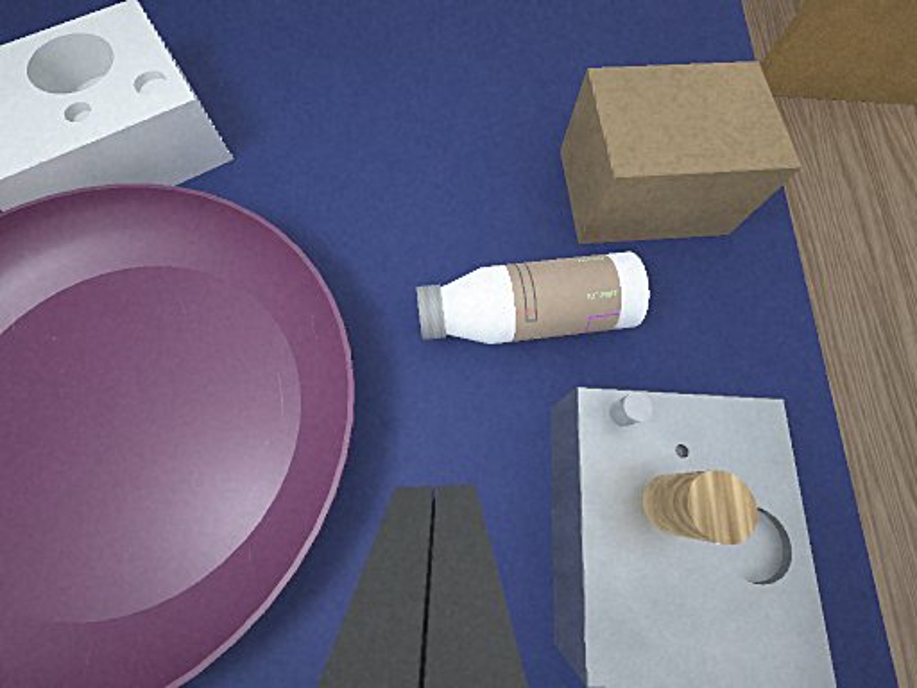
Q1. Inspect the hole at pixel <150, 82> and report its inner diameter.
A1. about 19 millimetres

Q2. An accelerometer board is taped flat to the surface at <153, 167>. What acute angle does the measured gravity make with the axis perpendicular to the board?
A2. about 90°

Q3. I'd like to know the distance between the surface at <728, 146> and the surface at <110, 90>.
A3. about 350 millimetres

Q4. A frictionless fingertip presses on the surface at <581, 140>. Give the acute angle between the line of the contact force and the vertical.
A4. about 90°

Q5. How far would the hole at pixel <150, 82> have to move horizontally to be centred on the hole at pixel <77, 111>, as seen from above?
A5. about 42 millimetres

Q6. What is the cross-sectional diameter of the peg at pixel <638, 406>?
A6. about 12 millimetres

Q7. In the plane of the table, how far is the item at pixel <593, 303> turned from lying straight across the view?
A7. about 8°

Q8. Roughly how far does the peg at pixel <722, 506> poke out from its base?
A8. about 37 millimetres

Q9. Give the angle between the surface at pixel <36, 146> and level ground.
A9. about 0°

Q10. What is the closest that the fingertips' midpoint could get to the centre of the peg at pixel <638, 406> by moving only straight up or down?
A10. about 90 millimetres

